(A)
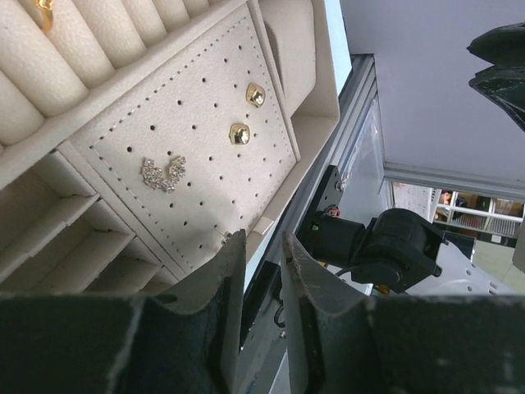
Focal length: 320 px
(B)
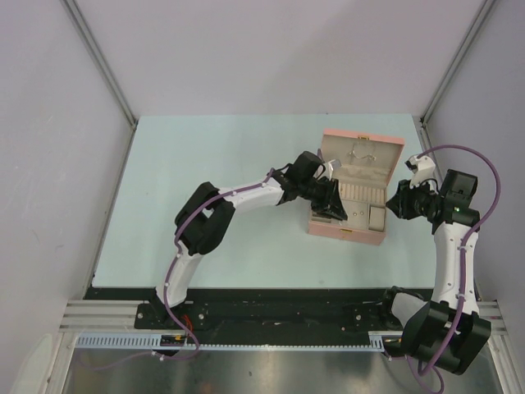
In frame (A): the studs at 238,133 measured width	1.0 cm
